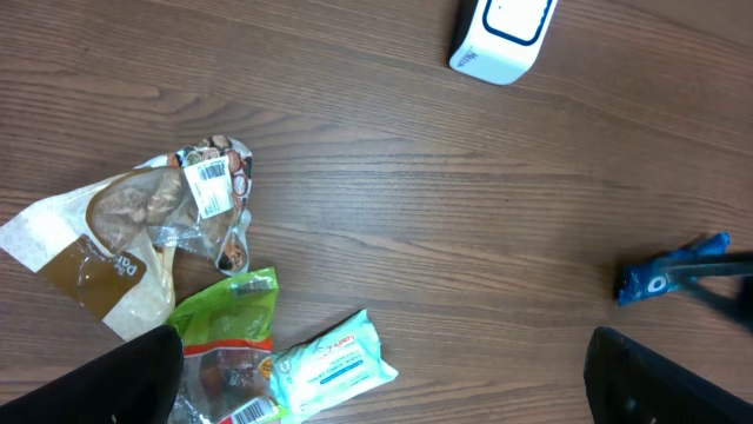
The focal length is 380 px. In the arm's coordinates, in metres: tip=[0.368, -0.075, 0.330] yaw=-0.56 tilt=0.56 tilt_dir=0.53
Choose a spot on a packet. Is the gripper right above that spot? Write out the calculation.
Packet: pixel (327, 370)
Where the gripper would land: (290, 253)
Error right in the image ≈ 0.038 m
Error up in the image ≈ -0.120 m
Image right, in the arm's axes = (cos(yaw), sin(yaw)) = (cos(-0.56), sin(-0.56)) = (0.847, -0.531)
Image up, in the arm's axes = (-sin(yaw), cos(yaw)) = (0.531, 0.847)
Move = error right × image right + error up × image up = 0.038 × (0.847, -0.531) + (-0.120) × (0.531, 0.847) = (-0.032, -0.122) m
New position = tip + move = (0.368, -0.075) + (-0.032, -0.122) = (0.336, -0.197) m
Distance to move = √((-0.032)² + (-0.122)²) = 0.126 m
Lined up (within 0.02 m)? 0.126 ≥ 0.02, so no
